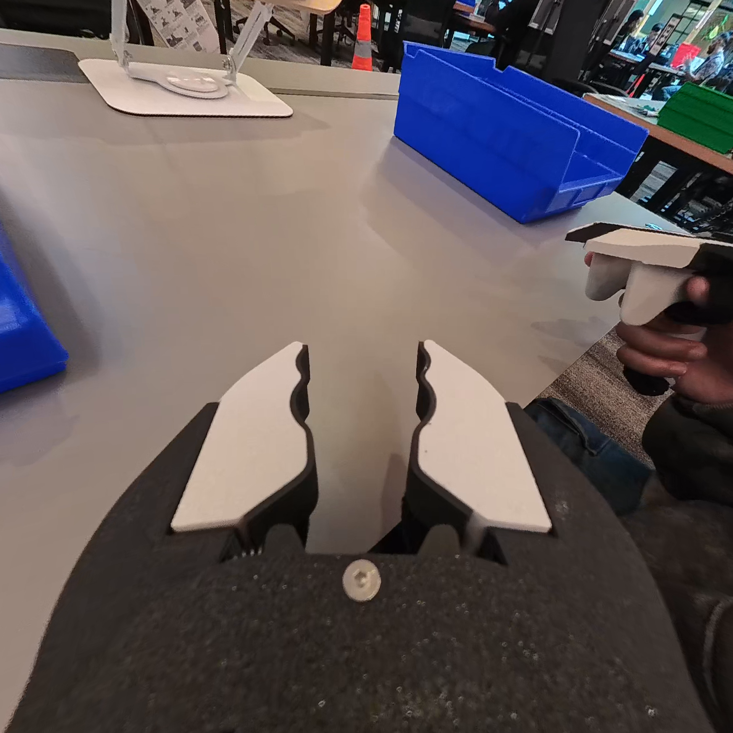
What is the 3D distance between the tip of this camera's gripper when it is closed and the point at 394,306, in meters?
0.112

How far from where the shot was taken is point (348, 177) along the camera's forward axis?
0.366 meters

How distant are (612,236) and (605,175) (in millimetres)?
366

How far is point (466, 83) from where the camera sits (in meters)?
0.364

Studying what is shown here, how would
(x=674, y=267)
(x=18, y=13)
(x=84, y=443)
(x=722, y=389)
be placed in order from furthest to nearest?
(x=18, y=13), (x=722, y=389), (x=674, y=267), (x=84, y=443)

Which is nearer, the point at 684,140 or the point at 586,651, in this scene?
the point at 586,651

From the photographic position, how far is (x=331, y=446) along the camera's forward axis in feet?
0.548

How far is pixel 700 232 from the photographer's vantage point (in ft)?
6.640

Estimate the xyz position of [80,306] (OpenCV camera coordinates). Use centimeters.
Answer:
(-17.1, -3.6, 18.4)

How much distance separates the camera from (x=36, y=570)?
0.115m

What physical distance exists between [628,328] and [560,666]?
0.290 meters

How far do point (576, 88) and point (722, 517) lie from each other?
7.087 ft

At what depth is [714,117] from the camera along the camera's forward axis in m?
1.101

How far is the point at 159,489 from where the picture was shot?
6.7 centimetres

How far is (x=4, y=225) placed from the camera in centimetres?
20.9

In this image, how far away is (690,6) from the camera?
422.8 centimetres

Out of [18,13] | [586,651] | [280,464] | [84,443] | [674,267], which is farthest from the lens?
[18,13]

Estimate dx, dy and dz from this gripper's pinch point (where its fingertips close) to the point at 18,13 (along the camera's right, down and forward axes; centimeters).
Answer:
(-119.3, -120.2, 91.3)

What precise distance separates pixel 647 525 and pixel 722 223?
3.014m

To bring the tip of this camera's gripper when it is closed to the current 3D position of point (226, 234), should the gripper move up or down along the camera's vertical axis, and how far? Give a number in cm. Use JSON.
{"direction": "up", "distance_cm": 10.0}

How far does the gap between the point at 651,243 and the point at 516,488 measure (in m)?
0.216

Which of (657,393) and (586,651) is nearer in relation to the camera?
(586,651)

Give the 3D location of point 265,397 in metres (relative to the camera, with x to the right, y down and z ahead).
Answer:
(-0.031, 0.009, 0.093)

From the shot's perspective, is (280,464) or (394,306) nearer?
(280,464)

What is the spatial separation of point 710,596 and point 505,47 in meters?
3.976

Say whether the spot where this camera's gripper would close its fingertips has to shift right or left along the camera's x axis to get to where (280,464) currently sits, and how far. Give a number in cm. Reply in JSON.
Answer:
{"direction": "left", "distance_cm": 1.9}

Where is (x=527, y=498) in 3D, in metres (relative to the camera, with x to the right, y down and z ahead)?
(0.034, 0.028, 0.065)
